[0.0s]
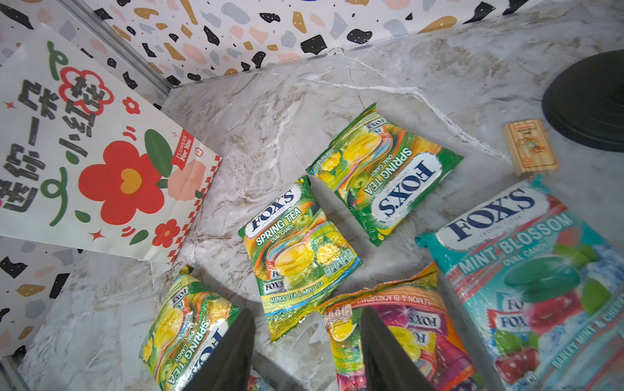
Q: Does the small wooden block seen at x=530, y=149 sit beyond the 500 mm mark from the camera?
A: nope
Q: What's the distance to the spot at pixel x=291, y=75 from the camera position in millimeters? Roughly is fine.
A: about 470 mm
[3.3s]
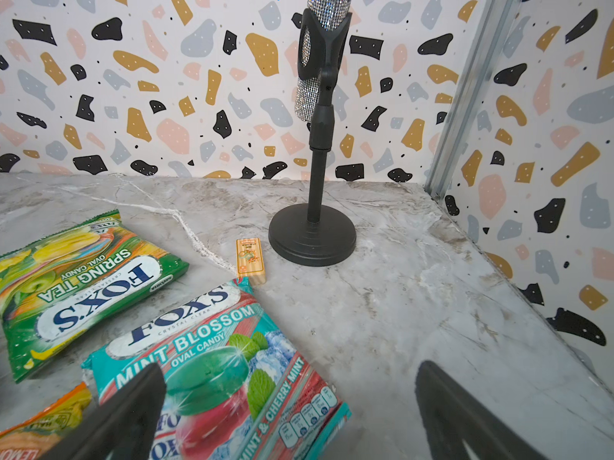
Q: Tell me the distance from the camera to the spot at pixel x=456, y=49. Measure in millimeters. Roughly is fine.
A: about 416 mm
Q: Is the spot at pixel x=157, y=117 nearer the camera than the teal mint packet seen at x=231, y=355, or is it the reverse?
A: the teal mint packet seen at x=231, y=355
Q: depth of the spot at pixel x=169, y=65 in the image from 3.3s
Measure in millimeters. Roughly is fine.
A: about 394 mm
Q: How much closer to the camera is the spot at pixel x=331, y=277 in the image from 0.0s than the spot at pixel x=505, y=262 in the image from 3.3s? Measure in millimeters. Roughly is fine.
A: 132 mm
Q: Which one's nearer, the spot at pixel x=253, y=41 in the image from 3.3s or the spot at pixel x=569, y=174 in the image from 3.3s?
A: the spot at pixel x=569, y=174 in the image from 3.3s
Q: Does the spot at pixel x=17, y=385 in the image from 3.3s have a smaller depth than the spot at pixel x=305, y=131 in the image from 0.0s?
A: yep
